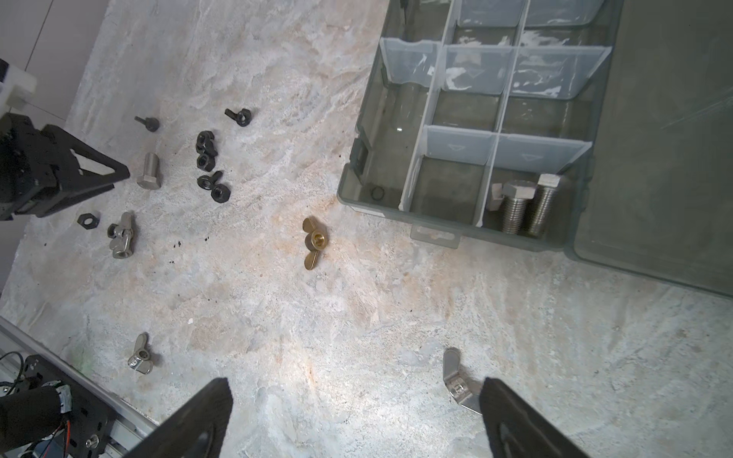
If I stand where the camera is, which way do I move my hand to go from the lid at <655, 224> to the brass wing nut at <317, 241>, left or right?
left
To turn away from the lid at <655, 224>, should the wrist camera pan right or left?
left
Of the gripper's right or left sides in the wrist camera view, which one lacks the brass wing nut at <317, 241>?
right
